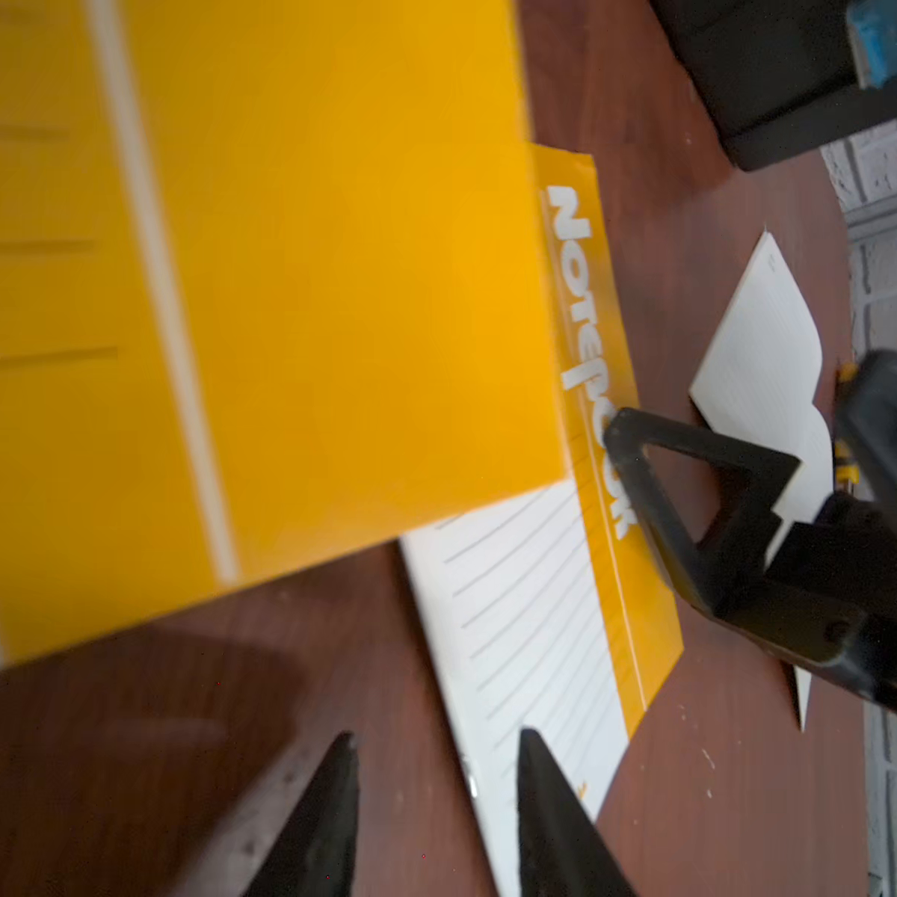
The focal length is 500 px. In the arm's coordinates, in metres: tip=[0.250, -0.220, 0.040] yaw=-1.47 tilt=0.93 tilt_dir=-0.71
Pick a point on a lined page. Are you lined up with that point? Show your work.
Lined page: pixel (499, 565)
Going straight down, the gripper lands at: (362, 712)
Offset right in the image ≈ 0.043 m
Offset up in the image ≈ 0.028 m
Image right, in the arm's axes = (cos(yaw), sin(yaw)) = (cos(-1.47), sin(-1.47)) = (0.101, -0.995)
Image up, in the arm's axes = (-sin(yaw), cos(yaw)) = (0.995, 0.101)
Move = offset right × image right + offset up × image up = 0.043 × (0.101, -0.995) + 0.028 × (0.995, 0.101) = (0.032, -0.040) m
Target = tip + move = (0.250, -0.220) + (0.032, -0.040) = (0.282, -0.260) m
Length of the move = √(0.032² + (-0.040)²) = 0.051 m
Lined up (within 0.02 m)? 0.051 ≥ 0.02, so no
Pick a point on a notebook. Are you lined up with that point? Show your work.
Notebook: pixel (544, 596)
Going straight down, the gripper lands at: (362, 712)
Offset right in the image ≈ 0.065 m
Offset up in the image ≈ 0.018 m
Image right, in the arm's axes = (cos(yaw), sin(yaw)) = (cos(-1.47), sin(-1.47)) = (0.101, -0.995)
Image up, in the arm's axes = (-sin(yaw), cos(yaw)) = (0.995, 0.101)
Move = offset right × image right + offset up × image up = 0.065 × (0.101, -0.995) + 0.018 × (0.995, 0.101) = (0.024, -0.063) m
Target = tip + move = (0.250, -0.220) + (0.024, -0.063) = (0.274, -0.283) m
Length of the move = √(0.024² + (-0.063)²) = 0.067 m
Lined up (within 0.02 m)? 0.067 ≥ 0.02, so no
